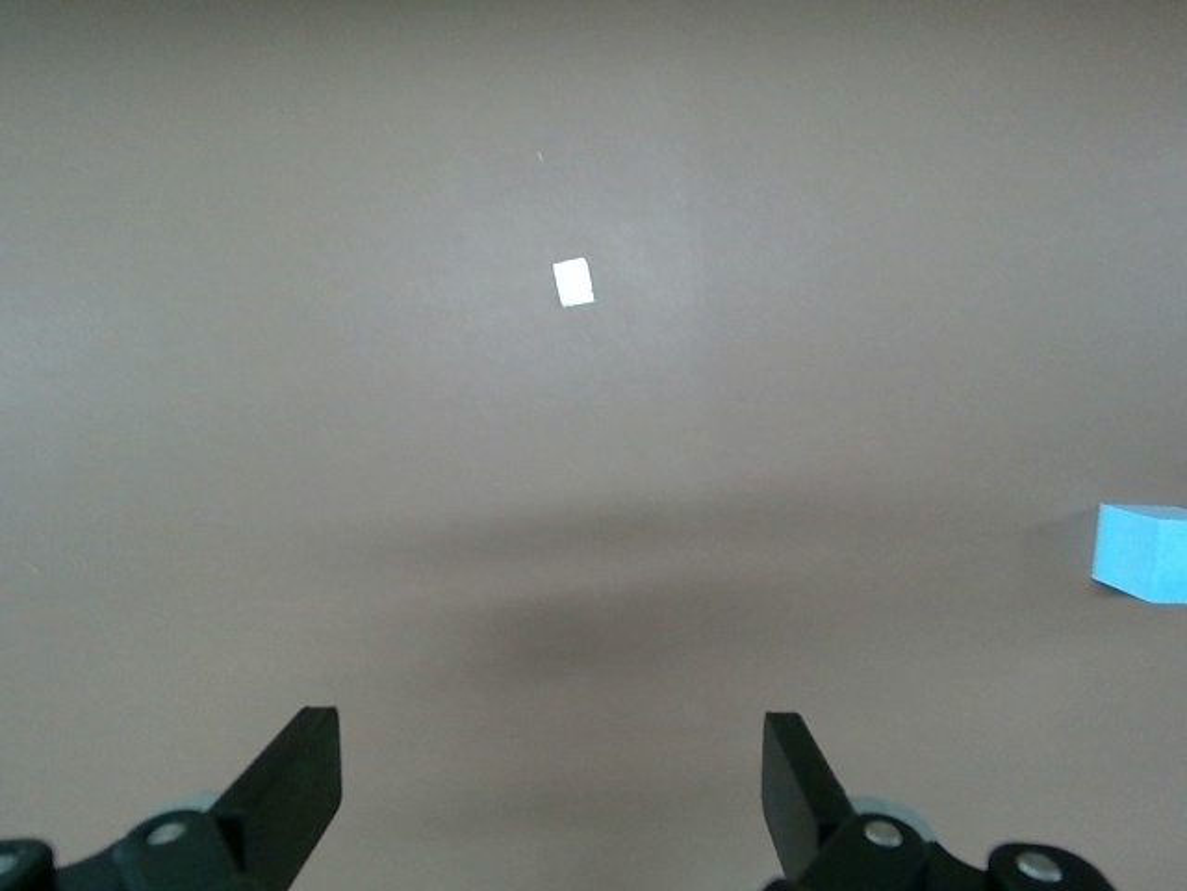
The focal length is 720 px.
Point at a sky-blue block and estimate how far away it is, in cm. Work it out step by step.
Location: (1139, 561)
Edge pixels: (1139, 505), (1139, 596)
Size in the image = 596 − 505 = 91 px
Real size ≈ 6.5 cm
Depth = focal length × real size ÷ size in the image = 720 × 6.5 ÷ 91 = 51.4 cm
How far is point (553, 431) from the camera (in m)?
0.54
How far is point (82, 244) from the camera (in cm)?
52.4
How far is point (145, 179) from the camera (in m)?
0.52
